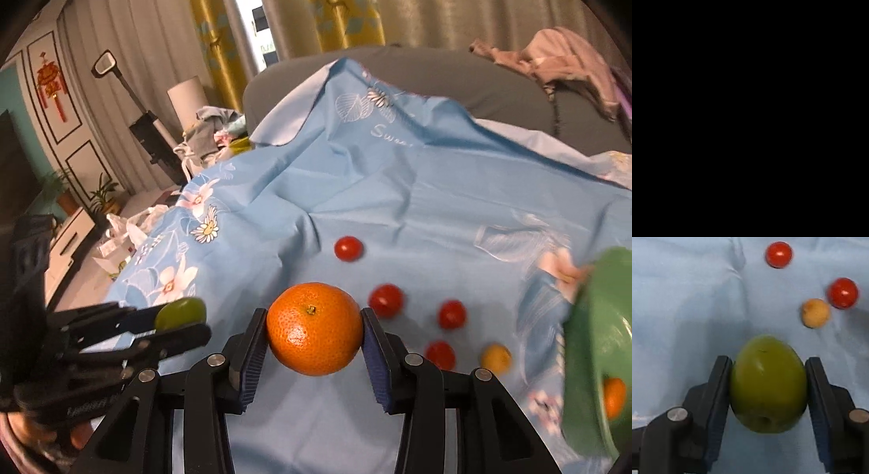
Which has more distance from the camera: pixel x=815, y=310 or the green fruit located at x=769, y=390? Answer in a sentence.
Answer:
Pixel x=815, y=310, it's more distant.
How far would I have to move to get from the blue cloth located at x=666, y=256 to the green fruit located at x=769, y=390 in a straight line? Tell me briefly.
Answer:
Approximately 166 mm.
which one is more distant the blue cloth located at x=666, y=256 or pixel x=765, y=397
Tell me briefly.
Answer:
Looks like the blue cloth located at x=666, y=256.
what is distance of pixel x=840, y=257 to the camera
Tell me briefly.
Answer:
Looks like 281 mm.
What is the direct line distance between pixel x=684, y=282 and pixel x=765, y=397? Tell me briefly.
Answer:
roughly 146 mm
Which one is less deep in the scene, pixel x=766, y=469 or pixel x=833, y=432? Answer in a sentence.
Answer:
Pixel x=833, y=432 is closer to the camera.
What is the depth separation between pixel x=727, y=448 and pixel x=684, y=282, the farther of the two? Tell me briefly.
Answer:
About 35 mm further away.
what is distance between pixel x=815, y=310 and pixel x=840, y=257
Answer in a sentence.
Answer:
I'd say 106 mm.
